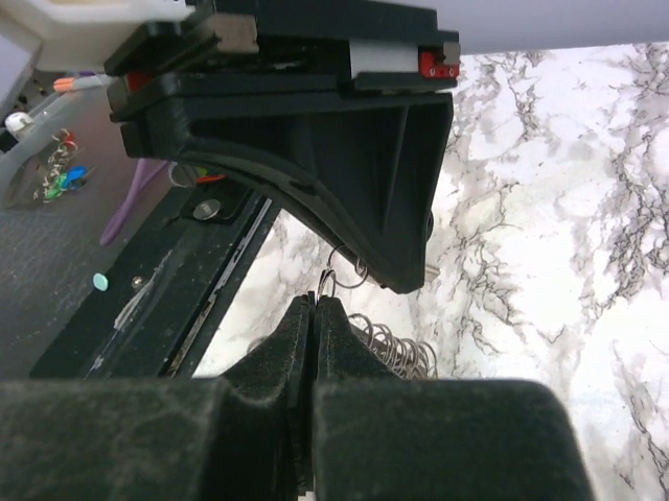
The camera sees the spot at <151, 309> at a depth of 37.3 centimeters.
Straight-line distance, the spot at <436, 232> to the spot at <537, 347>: 12.6 centimeters.
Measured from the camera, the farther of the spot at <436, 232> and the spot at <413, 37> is the spot at <436, 232>.
